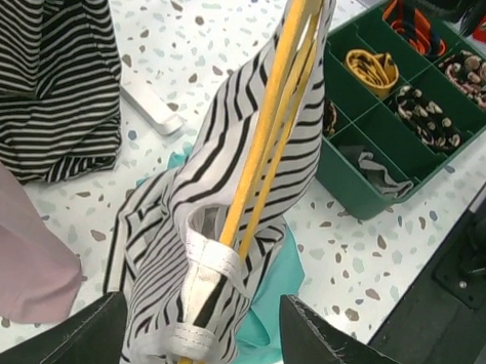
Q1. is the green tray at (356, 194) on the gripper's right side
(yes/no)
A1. yes

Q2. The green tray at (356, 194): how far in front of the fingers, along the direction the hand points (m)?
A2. 0.286 metres

